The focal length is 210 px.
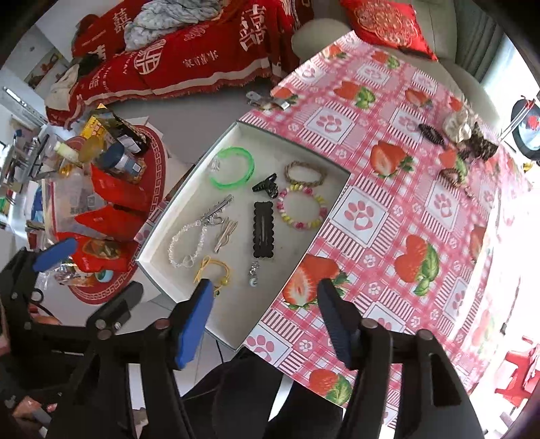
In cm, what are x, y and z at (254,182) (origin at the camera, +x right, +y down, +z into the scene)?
(-1.6, -7.5, 31.5)

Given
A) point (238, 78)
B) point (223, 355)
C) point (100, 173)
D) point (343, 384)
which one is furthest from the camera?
point (238, 78)

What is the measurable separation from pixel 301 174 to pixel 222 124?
91.2 centimetres

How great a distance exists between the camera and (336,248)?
0.281 meters

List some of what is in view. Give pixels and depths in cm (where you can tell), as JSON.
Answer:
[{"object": "black snap clip", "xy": [263, 230], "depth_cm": 29.2}, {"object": "strawberry tablecloth", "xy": [388, 236], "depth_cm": 27.2}, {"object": "woven bracelet", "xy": [305, 172]}, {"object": "dark bracelet", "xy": [452, 176]}, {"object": "small silver charm", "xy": [253, 274], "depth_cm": 28.3}, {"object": "pink-and-yellow bead bracelet", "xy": [302, 209]}]

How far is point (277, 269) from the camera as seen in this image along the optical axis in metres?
0.282

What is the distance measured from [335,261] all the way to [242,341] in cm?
17.1

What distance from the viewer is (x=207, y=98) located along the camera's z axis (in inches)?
42.42

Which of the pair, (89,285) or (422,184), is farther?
(89,285)

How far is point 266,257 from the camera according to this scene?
0.287m

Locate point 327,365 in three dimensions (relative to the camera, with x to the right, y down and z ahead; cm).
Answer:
(9.1, 19.6, 24.6)

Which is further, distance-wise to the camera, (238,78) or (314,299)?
(238,78)

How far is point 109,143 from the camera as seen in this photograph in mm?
543

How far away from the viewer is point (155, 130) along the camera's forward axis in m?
1.055

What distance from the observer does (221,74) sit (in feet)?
2.893

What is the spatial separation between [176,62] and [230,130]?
1019 mm

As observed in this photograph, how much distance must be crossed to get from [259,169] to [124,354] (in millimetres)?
302

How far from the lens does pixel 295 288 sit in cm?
27.9
